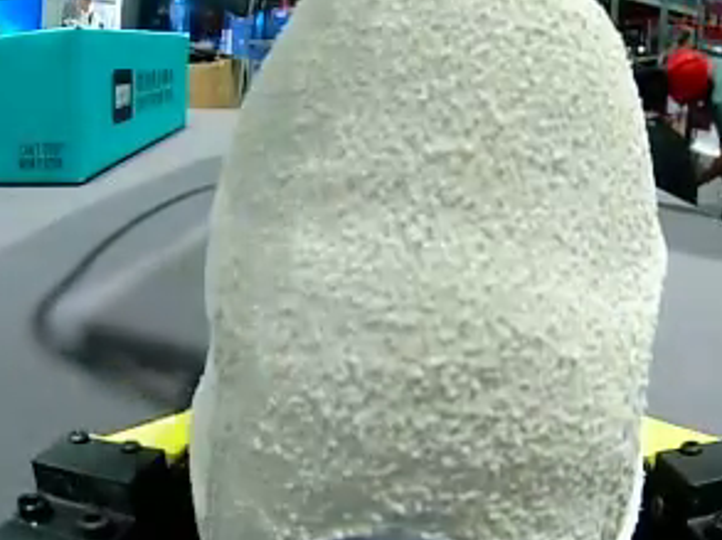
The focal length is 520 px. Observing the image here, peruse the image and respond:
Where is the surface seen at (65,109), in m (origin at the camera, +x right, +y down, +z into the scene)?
(-0.267, -0.133, 0.394)

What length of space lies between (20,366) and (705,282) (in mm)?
378

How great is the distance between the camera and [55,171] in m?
0.41

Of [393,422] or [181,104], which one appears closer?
[393,422]

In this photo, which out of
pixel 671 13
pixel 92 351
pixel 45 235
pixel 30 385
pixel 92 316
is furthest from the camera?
pixel 671 13

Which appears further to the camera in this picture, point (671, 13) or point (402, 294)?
point (671, 13)

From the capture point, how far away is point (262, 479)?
2.12 inches

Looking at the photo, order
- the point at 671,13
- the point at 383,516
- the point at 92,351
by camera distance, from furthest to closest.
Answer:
the point at 671,13
the point at 92,351
the point at 383,516

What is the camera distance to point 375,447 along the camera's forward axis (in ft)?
0.17

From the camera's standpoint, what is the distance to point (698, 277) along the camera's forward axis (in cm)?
29.4

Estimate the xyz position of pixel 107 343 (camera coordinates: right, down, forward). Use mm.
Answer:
(-108, 33, 201)

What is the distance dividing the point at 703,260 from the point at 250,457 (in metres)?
0.38

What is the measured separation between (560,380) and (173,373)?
16.8cm

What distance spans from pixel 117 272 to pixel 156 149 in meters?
0.37

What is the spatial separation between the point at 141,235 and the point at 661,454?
1.041 ft

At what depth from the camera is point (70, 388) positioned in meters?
0.17

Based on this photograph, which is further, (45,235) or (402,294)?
(45,235)

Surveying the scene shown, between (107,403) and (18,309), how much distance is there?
0.318 ft

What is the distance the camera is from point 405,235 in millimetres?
54

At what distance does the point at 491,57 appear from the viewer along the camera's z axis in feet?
0.17

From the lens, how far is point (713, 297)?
263 millimetres

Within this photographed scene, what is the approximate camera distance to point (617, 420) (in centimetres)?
5.1

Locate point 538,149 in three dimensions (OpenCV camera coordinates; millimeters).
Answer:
(19, -13, 53)
